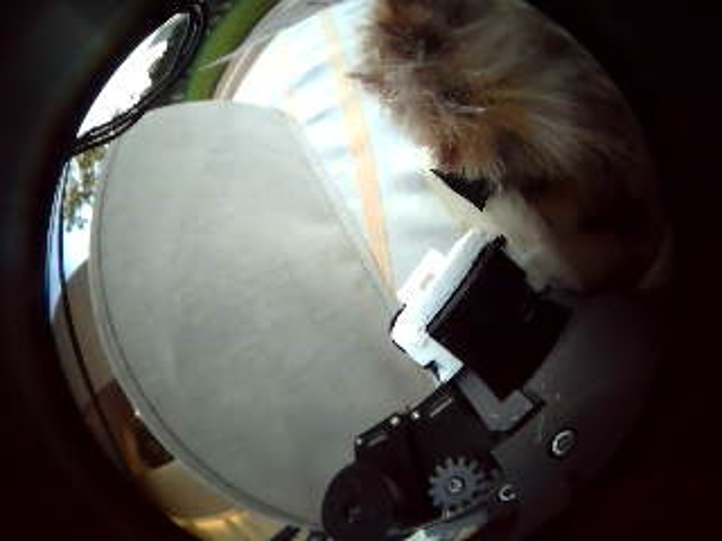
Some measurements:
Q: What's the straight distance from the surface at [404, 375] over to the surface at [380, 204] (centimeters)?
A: 12.2 cm
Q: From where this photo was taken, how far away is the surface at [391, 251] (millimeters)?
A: 112 mm
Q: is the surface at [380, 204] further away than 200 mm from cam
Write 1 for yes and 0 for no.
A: 0
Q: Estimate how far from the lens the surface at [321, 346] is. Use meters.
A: 0.080 m
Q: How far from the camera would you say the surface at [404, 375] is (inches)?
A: 4.4 in
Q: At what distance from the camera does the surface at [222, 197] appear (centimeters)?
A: 6.8 cm
